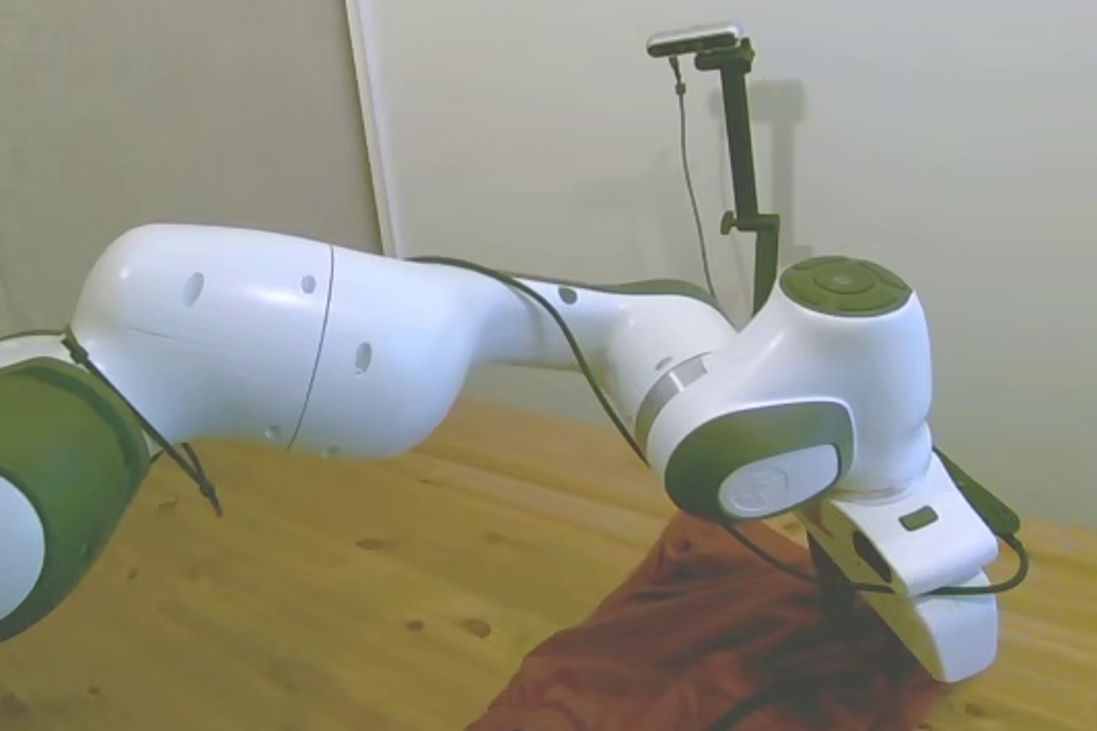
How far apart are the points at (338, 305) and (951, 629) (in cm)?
40.5
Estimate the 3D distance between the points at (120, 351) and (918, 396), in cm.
42.6
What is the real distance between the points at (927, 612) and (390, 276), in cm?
37.1
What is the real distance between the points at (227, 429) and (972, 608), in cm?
43.5
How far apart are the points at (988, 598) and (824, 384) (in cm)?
16.8
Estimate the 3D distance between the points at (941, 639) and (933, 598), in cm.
2.4
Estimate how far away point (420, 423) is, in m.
0.404
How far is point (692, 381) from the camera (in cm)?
47.8
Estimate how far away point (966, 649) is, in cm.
48.4
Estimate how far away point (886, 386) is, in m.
0.455
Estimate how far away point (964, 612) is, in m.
0.477
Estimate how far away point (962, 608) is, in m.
0.477
